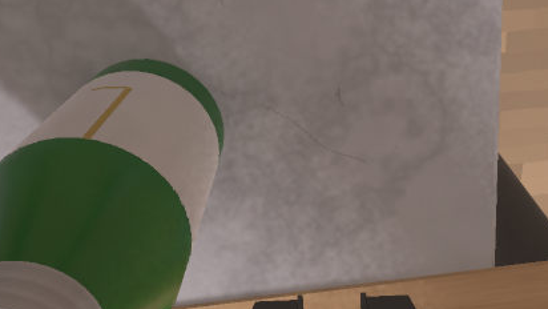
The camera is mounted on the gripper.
the bottle @ column 72, row 240 depth value: 11.9 centimeters.
true distance the bottle @ column 72, row 240 to point column 113, row 183: 1.5 centimeters.
point column 23, row 76 distance from lens: 20.7 centimeters.
camera depth of point column 113, row 183: 12.9 centimeters.
camera range gap point column 327, row 68 over point column 152, row 203: 6.9 centimeters.
